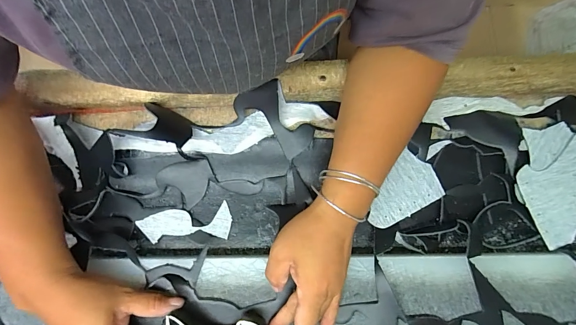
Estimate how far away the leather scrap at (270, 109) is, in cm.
38.6
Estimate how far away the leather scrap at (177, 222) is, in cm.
38.9
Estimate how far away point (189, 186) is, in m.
0.388
